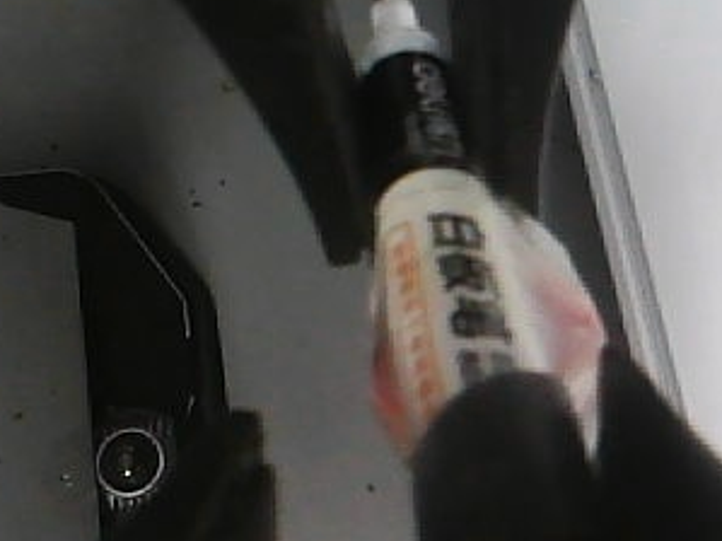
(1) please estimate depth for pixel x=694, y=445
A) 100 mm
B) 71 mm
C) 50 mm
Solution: A)
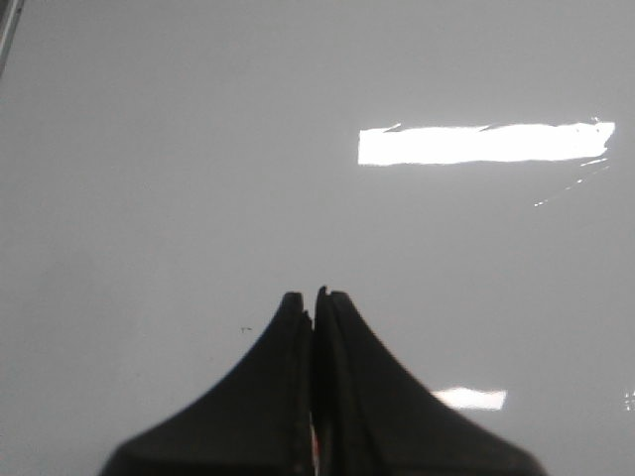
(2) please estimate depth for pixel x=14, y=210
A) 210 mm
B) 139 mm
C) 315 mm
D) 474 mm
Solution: D)
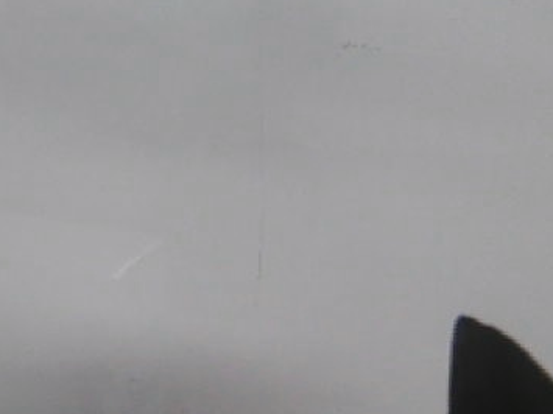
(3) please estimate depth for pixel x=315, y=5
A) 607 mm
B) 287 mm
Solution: B)
